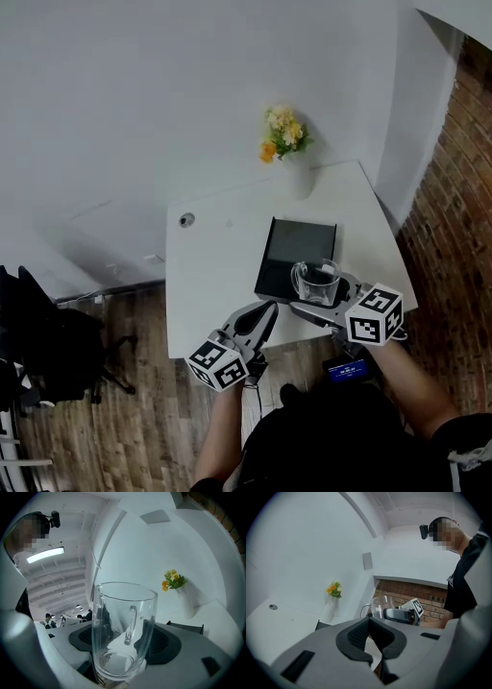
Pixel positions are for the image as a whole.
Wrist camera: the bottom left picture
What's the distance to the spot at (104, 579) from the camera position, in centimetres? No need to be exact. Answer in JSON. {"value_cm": 135}
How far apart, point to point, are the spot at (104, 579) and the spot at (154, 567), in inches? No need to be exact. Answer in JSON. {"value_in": 45}
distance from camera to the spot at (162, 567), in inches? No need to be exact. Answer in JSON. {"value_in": 16}
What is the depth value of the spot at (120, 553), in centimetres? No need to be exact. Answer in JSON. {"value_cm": 74}
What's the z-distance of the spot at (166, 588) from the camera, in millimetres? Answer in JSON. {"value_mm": 312}
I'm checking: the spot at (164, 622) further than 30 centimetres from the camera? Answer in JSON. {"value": true}
